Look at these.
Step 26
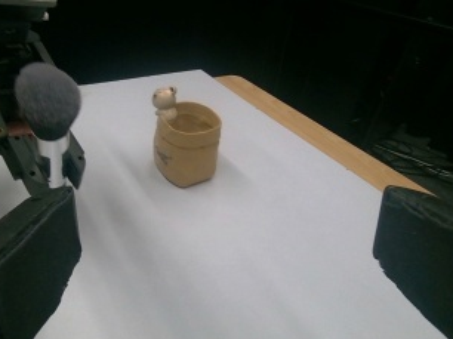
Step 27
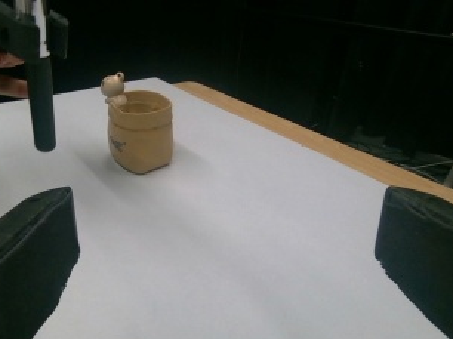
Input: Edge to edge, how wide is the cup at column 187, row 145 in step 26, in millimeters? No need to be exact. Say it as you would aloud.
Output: seventy-seven millimetres
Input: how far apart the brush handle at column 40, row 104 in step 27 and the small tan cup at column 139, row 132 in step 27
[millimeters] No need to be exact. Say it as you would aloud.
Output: one hundred thirty-one millimetres
